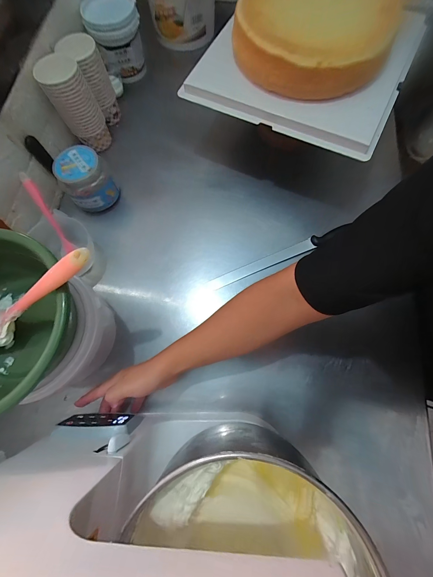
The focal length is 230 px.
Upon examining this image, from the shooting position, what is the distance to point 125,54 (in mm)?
563

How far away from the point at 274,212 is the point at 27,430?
0.65 m

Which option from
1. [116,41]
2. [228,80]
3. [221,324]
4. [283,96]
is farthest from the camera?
[116,41]

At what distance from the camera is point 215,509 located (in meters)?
0.25

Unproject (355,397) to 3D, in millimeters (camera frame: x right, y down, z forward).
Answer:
(249, 195, 418)

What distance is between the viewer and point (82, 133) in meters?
0.52

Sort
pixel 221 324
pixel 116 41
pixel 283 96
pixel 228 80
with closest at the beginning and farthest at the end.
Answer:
pixel 221 324 < pixel 283 96 < pixel 228 80 < pixel 116 41

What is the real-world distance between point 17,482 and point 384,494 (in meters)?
0.50

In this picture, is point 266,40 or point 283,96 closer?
point 266,40

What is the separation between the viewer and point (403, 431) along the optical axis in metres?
0.40

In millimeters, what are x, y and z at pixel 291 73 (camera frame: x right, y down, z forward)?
(119, -345, 374)

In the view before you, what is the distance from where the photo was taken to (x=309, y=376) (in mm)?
430

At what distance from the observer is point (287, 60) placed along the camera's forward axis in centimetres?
36.0

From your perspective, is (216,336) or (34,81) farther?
(34,81)

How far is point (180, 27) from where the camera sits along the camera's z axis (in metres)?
0.59

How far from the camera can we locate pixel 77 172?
45.3 cm

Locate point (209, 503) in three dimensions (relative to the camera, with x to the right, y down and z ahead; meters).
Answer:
(-0.008, 0.236, 0.257)

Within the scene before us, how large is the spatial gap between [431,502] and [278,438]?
0.942ft

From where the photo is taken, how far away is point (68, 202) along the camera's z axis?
0.54 m

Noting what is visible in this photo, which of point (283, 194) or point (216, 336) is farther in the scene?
point (283, 194)

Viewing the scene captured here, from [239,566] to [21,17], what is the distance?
79.9 centimetres

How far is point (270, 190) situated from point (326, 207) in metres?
0.13

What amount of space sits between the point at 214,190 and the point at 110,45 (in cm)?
41.6
